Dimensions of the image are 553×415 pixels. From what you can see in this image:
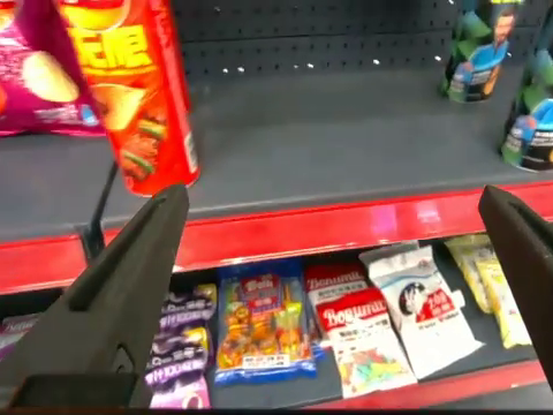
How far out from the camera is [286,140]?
389 mm

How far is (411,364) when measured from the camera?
0.604 m

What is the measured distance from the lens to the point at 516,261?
0.331 ft

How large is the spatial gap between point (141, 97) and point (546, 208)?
1.173 feet

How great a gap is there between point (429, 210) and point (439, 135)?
0.115 m

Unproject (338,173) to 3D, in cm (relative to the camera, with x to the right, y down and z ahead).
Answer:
(5.7, -3.0, 33.5)

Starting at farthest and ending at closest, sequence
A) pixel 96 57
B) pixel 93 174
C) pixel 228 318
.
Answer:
pixel 228 318, pixel 93 174, pixel 96 57

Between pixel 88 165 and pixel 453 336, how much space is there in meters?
0.607

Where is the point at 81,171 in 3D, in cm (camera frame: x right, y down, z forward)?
(-18.3, -3.4, 37.0)

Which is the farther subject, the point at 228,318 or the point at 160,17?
the point at 228,318

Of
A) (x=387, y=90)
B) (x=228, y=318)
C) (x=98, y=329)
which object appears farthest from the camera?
(x=228, y=318)

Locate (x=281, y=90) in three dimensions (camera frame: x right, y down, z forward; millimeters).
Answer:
(9, -155, 501)

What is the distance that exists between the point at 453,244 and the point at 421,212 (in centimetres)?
55.2

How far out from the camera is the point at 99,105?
0.947ft

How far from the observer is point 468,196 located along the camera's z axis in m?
0.311

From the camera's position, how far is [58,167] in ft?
1.242

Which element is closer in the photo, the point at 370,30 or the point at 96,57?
the point at 96,57

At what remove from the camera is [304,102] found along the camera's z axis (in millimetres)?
467

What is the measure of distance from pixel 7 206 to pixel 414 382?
589 millimetres

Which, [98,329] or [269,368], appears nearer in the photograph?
[98,329]

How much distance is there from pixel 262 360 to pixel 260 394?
5.1 centimetres

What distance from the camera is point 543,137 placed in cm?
31.8

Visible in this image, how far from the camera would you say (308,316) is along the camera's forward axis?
0.670 metres
